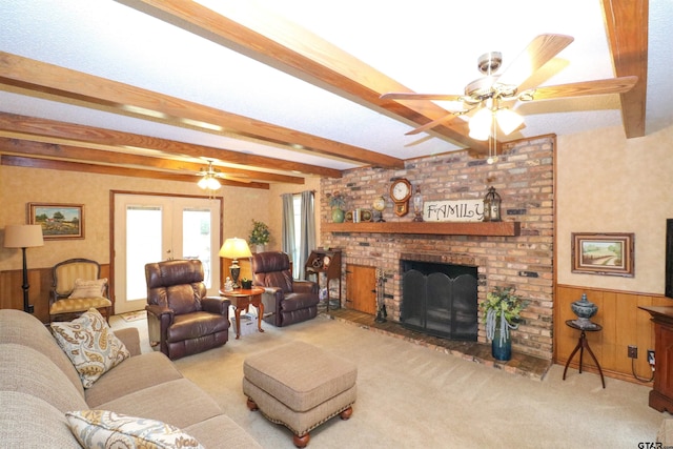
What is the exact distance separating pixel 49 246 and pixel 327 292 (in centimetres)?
431

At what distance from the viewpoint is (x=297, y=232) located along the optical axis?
266 inches

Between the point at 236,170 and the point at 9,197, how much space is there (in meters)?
3.12

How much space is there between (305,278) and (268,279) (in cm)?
117

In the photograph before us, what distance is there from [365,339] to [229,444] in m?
2.88

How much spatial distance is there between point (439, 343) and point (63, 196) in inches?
232

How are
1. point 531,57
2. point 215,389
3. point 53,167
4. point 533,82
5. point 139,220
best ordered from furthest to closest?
1. point 139,220
2. point 53,167
3. point 215,389
4. point 533,82
5. point 531,57

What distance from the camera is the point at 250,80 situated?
214 cm

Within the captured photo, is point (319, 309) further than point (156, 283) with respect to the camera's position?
Yes

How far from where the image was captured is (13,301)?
4590 millimetres

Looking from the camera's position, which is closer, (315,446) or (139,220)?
(315,446)

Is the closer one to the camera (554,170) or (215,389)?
(215,389)

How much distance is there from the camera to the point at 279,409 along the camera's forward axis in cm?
229

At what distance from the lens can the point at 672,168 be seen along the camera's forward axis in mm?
2893

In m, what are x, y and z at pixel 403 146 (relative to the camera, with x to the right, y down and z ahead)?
(0.82, -0.96, 3.92)

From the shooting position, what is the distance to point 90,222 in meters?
5.17

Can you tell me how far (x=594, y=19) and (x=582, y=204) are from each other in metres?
2.42

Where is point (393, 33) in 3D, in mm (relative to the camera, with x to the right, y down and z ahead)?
(290, -968, 1611)

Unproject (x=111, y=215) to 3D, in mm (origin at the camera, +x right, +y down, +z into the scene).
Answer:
(-3777, -159, 5359)

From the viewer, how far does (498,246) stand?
3.79 m

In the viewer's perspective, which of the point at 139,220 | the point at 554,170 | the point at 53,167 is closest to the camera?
the point at 554,170

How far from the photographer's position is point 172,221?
19.8ft

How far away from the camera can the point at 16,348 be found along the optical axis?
62.9 inches
